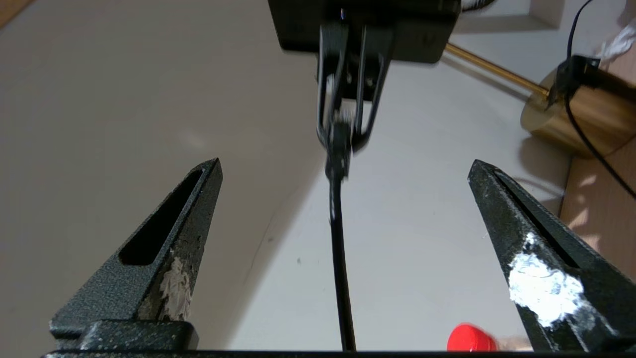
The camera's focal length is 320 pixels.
> How far back from the lens is the spot at (x=128, y=175)?
~41.5 centimetres
> Straight-line distance, the spot at (x=128, y=175) to the spot at (x=442, y=270)?
~44.0 centimetres
> what is distance of the spot at (x=587, y=172) to the camera
~51.6 centimetres
> How far back from the lens is the spot at (x=73, y=80)?
~44.2 centimetres
